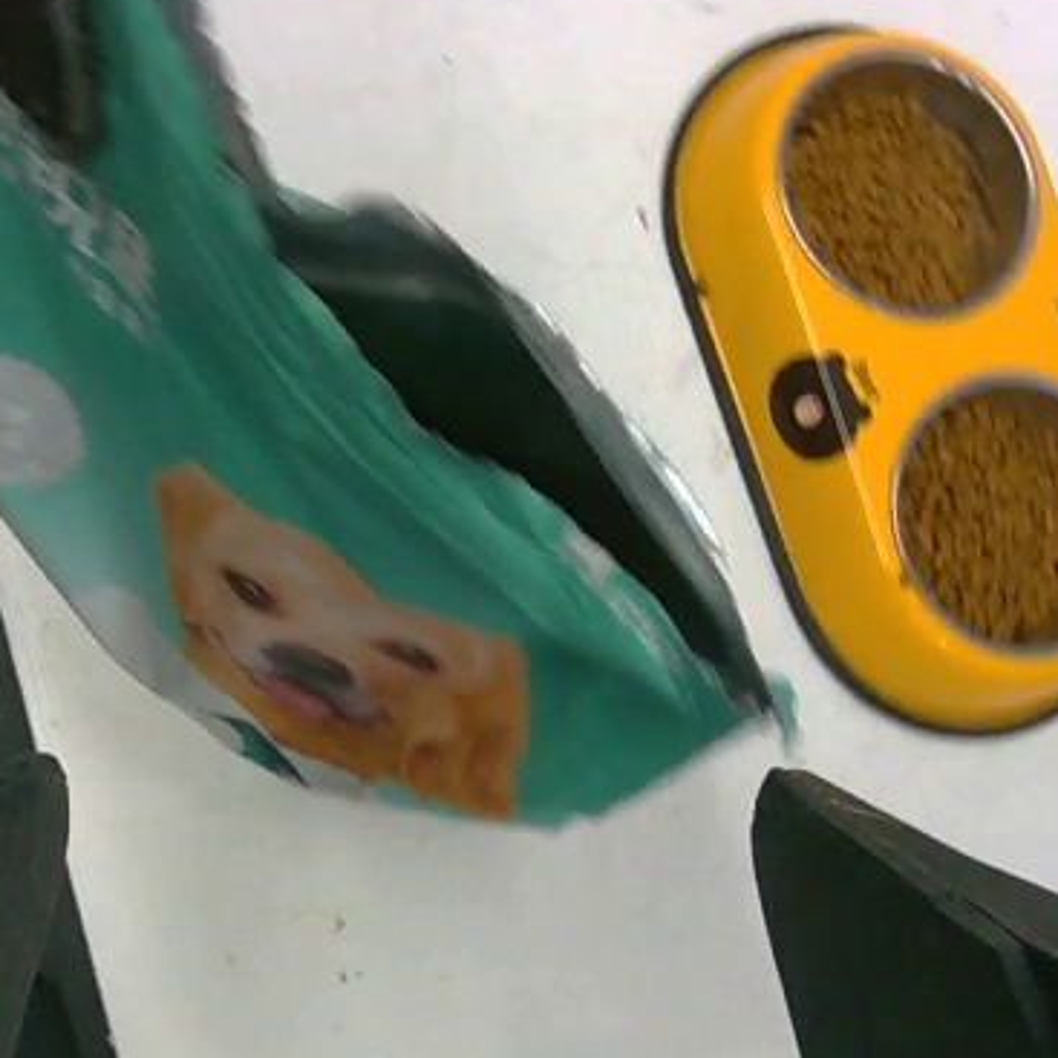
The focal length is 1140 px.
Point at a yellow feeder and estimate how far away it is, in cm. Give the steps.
Pixel: (831, 376)
Opposite edges: (800, 36), (1031, 722)
Size in the image = √((1031 - 800)² + (722 - 36)²) = 724 px
Physical size ≈ 36.3 cm
Distance = focal length × physical size / size in the image = 1140 × 36.3 / 724 = 57.2 cm
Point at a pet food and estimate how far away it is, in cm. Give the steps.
Pixel: (998, 505)
Opposite edges: (951, 405), (1050, 642)
Size in the image = √((1050 - 951)² + (642 - 405)²) = 257 px
Physical size ≈ 12.5 cm
Distance = focal length × physical size / size in the image = 1140 × 12.5 / 257 = 55.4 cm
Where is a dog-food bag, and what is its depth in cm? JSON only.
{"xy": [332, 491], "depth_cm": 19.6}
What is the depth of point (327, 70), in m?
0.55
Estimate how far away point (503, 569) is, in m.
0.17
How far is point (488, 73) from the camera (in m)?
0.56
